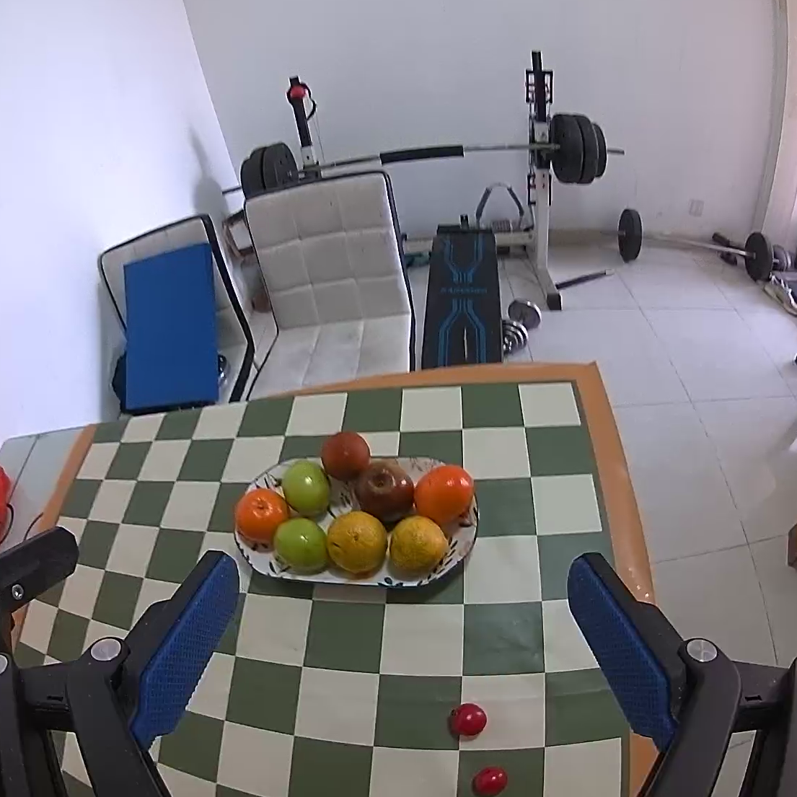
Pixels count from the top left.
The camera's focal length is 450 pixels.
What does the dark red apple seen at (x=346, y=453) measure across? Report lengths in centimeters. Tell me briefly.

5.1 cm or so.

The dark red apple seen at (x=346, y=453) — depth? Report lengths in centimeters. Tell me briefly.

The camera is 46.0 cm from the dark red apple seen at (x=346, y=453).

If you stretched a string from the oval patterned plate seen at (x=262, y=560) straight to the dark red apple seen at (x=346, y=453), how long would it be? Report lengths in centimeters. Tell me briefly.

About 15.0 cm, straight-line.

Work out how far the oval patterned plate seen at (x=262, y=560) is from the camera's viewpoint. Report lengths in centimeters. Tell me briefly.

45.2 cm or so.

